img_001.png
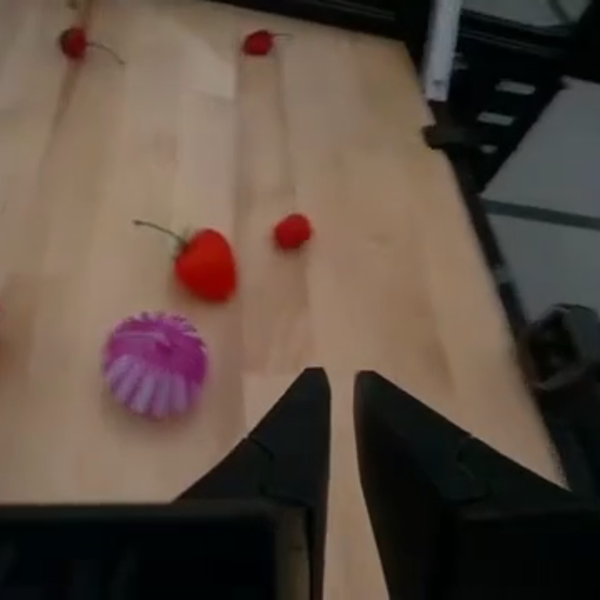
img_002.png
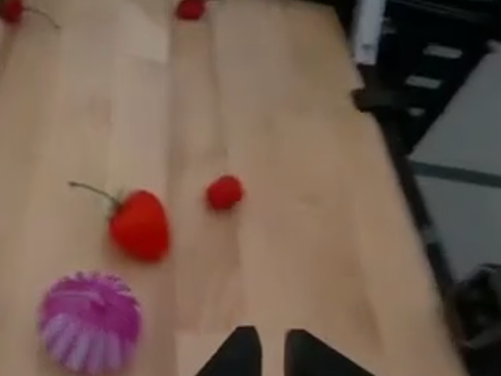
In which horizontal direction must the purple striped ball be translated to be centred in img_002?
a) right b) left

a

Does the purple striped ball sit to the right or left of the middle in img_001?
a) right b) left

b

